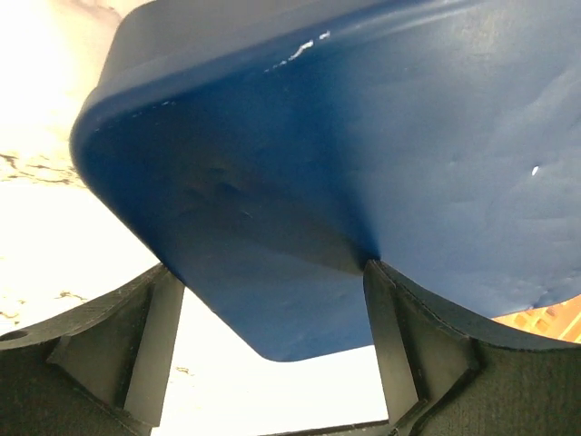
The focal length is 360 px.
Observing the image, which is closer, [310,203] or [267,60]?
[267,60]

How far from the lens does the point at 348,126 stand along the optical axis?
9.8 cm

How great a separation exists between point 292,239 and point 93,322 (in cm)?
6.6

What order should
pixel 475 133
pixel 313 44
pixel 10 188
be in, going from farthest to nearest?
pixel 10 188
pixel 475 133
pixel 313 44

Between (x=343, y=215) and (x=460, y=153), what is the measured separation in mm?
42

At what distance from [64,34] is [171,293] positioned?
10.8 cm

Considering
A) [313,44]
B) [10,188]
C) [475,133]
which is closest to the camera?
[313,44]

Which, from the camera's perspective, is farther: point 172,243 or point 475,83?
point 172,243

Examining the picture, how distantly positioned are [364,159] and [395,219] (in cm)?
3.1

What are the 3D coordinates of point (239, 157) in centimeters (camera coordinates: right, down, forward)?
(-1.5, -1.8, 9.9)

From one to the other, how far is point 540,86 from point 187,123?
99 mm

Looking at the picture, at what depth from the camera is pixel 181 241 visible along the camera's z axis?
11.7cm

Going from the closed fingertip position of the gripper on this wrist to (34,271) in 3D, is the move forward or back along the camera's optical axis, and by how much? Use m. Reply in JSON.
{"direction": "forward", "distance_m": 0.031}

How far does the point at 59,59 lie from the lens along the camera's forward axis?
0.456 feet

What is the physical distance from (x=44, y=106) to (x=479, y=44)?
0.524 ft

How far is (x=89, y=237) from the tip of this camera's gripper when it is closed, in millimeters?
106

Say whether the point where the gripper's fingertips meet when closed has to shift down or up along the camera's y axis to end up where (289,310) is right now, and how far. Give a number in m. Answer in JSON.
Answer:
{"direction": "down", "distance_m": 0.019}

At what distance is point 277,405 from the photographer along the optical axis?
0.371m

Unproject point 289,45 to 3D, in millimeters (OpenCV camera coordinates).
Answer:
(-1, -41, 82)

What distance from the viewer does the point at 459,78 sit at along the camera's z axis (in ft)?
0.308

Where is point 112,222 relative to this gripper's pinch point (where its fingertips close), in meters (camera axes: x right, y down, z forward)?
(-0.088, -0.019, 0.036)

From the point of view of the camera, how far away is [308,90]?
0.088m

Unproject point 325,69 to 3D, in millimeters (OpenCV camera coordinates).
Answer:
(8, -37, 86)

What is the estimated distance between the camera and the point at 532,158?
4.66 inches

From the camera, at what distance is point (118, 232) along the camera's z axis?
0.190 m

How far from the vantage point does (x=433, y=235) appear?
137mm

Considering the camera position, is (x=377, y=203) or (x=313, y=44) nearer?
(x=313, y=44)
